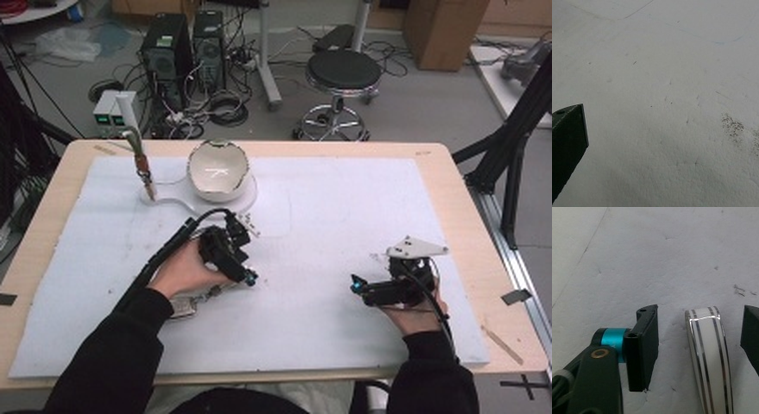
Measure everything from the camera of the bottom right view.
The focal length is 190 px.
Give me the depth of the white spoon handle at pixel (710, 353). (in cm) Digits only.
9.1
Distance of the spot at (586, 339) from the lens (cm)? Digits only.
11.5
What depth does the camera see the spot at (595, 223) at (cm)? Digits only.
12.6
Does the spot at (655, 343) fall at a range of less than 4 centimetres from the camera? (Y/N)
N
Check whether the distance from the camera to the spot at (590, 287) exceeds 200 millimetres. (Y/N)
N
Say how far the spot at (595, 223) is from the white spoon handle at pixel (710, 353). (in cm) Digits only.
10.7
